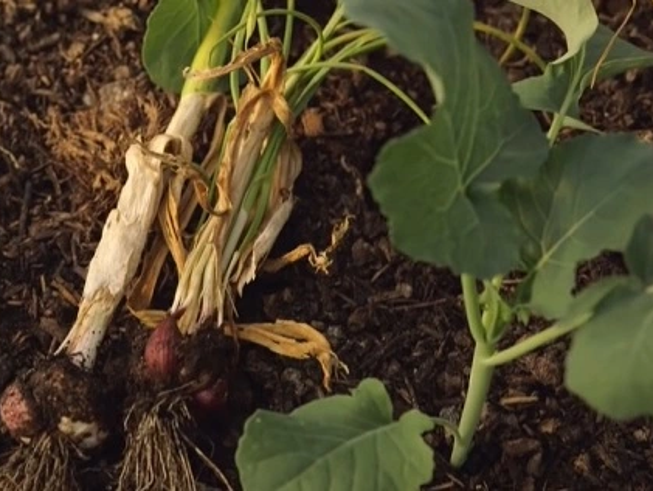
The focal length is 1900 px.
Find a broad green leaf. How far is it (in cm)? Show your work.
Position in the image: (582, 210)
Opposite edges: (523, 291), (636, 139)
Apparent span = √((636 − 523)² + (291 − 139)²) = 189 px
True span ≈ 9.2 cm
Depth = focal length × true span / apparent span = 1900 × 9.2 / 189 = 92.5 cm
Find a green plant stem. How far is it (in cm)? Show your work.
Position in the image: (475, 376)
Opposite edges: (459, 466), (475, 278)
Apparent span = √((475 − 459)² + (466 − 278)²) = 189 px
True span ≈ 9.9 cm
Depth = focal length × true span / apparent span = 1900 × 9.9 / 189 = 99.5 cm
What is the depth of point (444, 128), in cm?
87.3
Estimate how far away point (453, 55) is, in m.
0.879
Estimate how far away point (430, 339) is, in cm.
112.2
